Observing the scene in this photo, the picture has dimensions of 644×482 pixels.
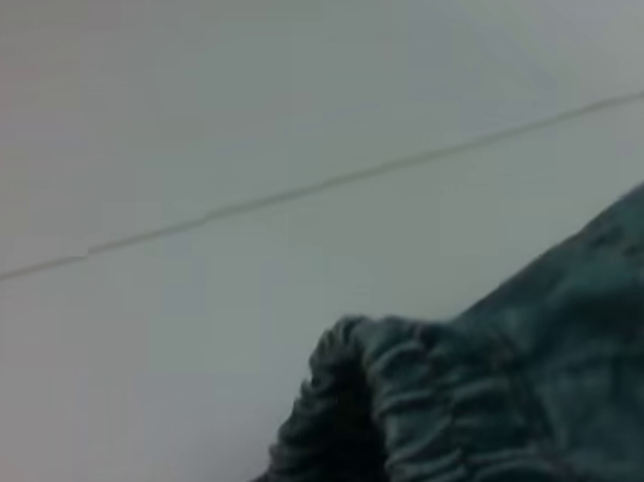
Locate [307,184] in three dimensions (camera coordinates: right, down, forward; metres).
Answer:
(-0.006, -0.022, 0.434)

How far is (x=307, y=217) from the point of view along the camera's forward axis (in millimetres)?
411

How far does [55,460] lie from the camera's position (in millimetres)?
299

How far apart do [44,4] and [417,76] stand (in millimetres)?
226

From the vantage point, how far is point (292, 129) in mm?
477

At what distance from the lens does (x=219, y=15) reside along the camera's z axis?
59.9 centimetres

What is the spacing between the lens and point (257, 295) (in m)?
0.37

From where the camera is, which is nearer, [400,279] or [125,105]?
[400,279]

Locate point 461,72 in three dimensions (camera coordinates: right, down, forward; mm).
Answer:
(66, -80, 529)

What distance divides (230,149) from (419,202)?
88 mm

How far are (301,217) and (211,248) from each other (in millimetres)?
38

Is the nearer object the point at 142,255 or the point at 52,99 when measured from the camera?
the point at 142,255

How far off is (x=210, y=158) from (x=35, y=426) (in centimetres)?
16.9

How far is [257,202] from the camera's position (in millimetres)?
421

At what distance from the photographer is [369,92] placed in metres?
0.51

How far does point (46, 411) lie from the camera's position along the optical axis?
1.040 feet

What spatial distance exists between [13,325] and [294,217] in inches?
4.34

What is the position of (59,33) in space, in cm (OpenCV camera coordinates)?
(-13.6, -10.8, 57.9)

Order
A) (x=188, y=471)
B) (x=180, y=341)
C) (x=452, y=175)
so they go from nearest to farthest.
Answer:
1. (x=188, y=471)
2. (x=180, y=341)
3. (x=452, y=175)

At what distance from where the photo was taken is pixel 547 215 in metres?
0.41

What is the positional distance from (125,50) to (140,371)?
26.7cm

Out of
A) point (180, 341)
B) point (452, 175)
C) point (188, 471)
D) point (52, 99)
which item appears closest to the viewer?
point (188, 471)

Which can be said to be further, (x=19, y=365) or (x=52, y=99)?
(x=52, y=99)
